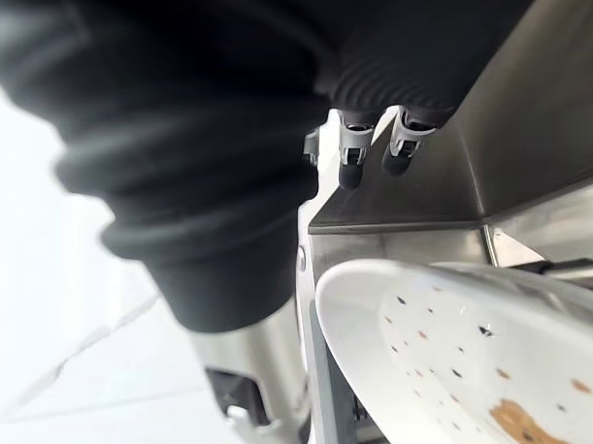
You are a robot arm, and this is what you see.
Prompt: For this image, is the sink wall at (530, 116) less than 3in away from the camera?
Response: no

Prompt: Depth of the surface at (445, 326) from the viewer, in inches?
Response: 5.4in

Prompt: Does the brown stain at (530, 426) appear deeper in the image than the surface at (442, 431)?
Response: no

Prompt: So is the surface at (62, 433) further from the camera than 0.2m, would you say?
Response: yes

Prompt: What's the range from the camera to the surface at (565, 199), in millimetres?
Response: 213mm

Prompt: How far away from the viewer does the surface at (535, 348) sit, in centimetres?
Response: 10.6cm

